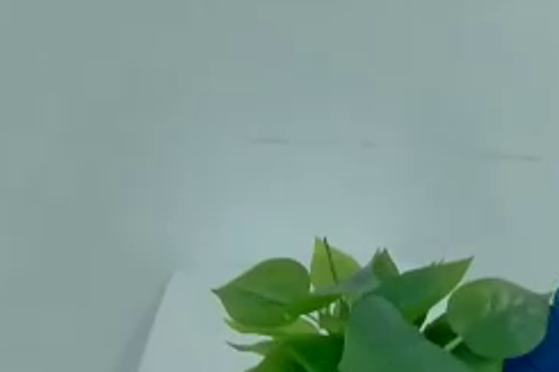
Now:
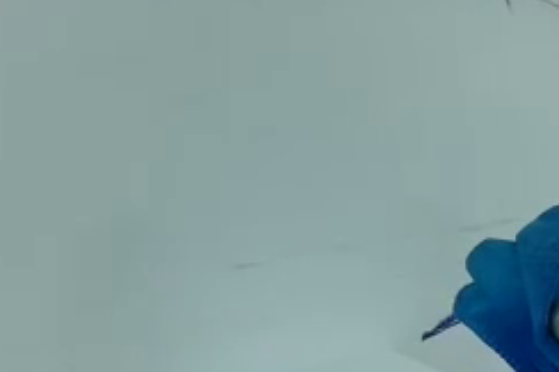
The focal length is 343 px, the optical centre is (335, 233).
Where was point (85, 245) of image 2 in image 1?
[113, 95]
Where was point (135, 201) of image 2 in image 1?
[171, 59]
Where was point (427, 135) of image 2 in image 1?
[470, 54]
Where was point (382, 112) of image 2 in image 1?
[429, 21]
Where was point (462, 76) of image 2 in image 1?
[512, 7]
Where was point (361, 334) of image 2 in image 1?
[374, 232]
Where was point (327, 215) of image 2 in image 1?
[360, 107]
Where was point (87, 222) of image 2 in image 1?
[119, 73]
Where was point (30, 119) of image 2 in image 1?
out of view
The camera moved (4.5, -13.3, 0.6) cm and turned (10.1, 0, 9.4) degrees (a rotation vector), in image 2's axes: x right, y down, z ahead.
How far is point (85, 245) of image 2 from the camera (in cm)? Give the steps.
Match in image 1: (113, 95)
Lens distortion: too large to triangulate
Depth by eye ≈ 70.0 cm
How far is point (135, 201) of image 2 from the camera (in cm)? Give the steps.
Match in image 1: (171, 59)
Lens distortion: too large to triangulate
Depth by eye ≈ 74.8 cm
